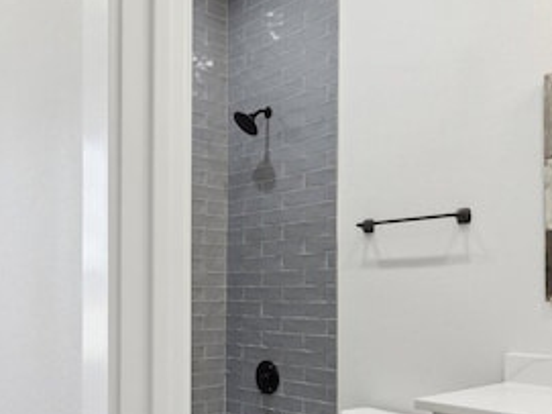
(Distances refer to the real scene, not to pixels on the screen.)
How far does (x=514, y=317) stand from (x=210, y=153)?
178 centimetres

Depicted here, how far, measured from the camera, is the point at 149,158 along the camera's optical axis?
972 millimetres

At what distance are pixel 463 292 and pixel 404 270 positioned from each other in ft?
0.89

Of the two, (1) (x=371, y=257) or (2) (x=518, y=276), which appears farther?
(1) (x=371, y=257)

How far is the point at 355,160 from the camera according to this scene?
2745 mm

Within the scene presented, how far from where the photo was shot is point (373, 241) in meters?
2.63

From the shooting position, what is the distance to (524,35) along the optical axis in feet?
7.37

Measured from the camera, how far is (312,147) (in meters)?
2.95

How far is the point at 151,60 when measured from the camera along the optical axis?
99 centimetres

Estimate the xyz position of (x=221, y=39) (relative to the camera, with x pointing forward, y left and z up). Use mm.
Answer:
(3477, 284, 842)

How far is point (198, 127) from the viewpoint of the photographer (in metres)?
3.32

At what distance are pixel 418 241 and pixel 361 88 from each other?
70cm

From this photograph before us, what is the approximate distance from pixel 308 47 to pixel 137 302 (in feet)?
7.51

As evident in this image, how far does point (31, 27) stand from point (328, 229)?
1758 millimetres

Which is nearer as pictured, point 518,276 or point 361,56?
point 518,276

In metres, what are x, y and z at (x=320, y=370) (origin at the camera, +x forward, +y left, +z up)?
(2.77, -0.20, -0.72)

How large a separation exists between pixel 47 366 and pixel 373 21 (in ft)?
6.83

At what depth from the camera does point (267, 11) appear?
3.28 metres

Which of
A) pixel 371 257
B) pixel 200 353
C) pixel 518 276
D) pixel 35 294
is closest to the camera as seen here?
pixel 35 294

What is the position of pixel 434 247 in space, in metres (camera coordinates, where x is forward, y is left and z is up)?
(2.42, -0.59, -0.16)

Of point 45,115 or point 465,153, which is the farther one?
point 465,153

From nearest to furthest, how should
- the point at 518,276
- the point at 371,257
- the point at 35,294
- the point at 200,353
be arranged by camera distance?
the point at 35,294 < the point at 518,276 < the point at 371,257 < the point at 200,353

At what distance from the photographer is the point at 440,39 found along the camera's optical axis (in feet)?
8.15
